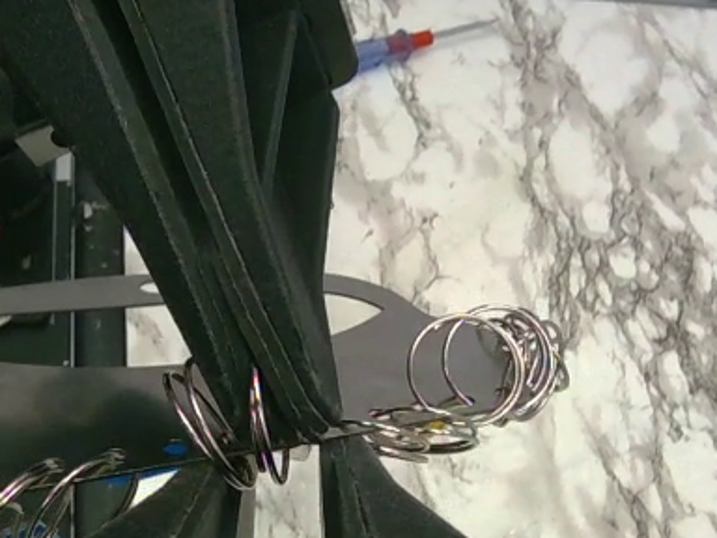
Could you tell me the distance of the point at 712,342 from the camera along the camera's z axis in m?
0.537

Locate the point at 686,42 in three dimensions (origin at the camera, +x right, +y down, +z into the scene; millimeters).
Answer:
(305, -210, 723)

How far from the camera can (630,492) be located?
458 mm

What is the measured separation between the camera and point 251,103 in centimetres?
13.2

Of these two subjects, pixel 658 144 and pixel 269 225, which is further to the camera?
pixel 658 144

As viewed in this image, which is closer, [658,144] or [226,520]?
[226,520]

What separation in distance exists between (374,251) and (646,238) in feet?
0.720

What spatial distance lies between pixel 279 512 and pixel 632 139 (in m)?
0.432

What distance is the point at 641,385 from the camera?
19.81 inches

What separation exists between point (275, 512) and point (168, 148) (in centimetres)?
32.8

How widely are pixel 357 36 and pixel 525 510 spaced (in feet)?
1.310

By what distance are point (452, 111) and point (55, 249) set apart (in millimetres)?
325

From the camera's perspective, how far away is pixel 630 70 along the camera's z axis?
0.682m

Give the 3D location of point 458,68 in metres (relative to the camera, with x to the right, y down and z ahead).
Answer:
(0.082, -0.165, 0.632)

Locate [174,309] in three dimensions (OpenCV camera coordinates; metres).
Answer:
(-0.029, 0.006, 0.114)

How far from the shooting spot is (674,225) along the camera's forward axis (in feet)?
1.941

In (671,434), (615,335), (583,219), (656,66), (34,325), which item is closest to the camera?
(34,325)

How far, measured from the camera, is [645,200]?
0.598 meters

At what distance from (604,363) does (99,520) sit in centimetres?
34.0

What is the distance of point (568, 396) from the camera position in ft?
1.593

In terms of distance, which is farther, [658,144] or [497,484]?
[658,144]

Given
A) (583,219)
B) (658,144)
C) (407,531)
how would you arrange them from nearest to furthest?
(407,531), (583,219), (658,144)

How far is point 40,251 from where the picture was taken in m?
0.446
